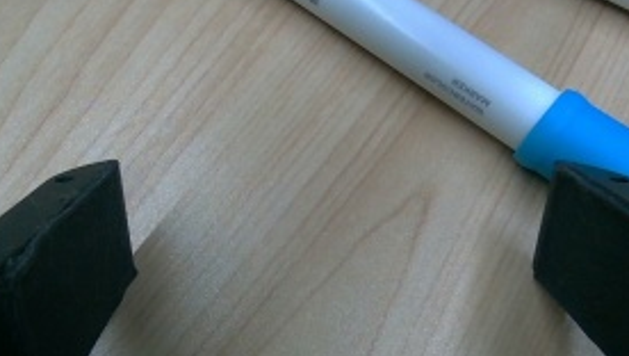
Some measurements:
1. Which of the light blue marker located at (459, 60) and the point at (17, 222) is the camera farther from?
the light blue marker located at (459, 60)
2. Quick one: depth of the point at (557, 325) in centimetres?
9.5 cm
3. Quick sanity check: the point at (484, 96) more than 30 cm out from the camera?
nope
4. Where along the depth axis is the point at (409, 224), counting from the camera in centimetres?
10.4 cm
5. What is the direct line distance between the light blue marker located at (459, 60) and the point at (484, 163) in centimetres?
2.3 cm
